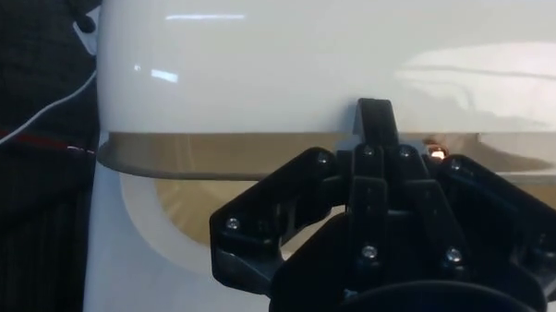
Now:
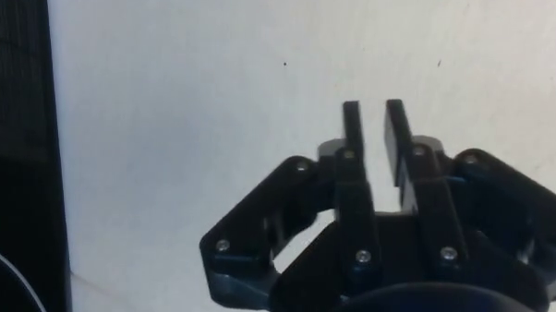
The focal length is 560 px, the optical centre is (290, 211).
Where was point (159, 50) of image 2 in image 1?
out of view
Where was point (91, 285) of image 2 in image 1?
out of view
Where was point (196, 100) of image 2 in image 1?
out of view
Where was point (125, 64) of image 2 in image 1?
out of view
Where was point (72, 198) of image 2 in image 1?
out of view
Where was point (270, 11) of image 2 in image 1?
[246, 303]
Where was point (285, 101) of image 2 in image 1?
out of view
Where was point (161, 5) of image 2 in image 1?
[168, 301]
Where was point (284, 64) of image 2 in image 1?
out of view
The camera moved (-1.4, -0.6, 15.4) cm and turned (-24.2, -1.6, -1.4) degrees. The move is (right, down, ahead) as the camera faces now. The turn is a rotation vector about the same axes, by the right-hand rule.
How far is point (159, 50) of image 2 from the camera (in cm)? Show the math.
Match in image 1: out of view, so can't triangulate
Depth ≈ 43.4 cm
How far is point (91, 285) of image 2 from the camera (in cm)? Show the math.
Match in image 1: out of view, so can't triangulate
Depth ≈ 60.4 cm
